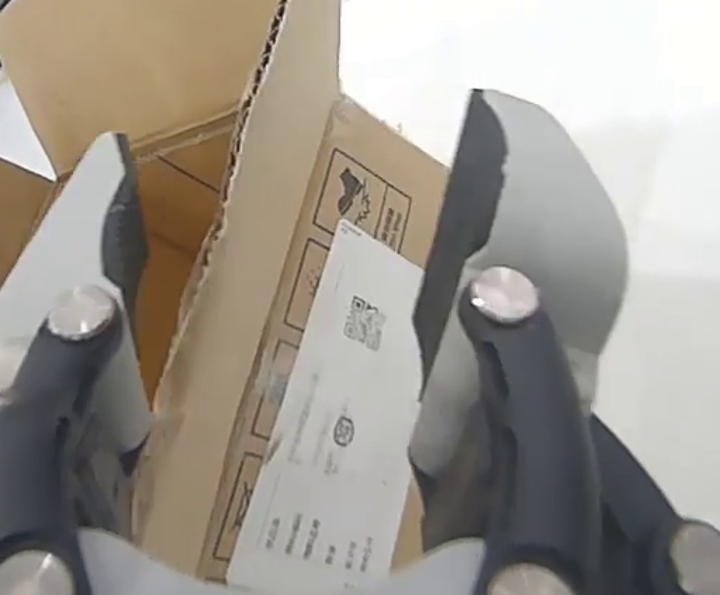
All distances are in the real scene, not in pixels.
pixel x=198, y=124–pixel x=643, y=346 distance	23.8 centimeters.
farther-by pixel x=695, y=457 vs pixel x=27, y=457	21.5 centimeters.
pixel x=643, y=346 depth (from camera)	31.3 centimeters.
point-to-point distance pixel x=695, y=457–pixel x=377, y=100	32.0 centimeters.
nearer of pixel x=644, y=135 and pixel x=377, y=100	Pixel x=644, y=135.
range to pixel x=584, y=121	36.6 centimeters.
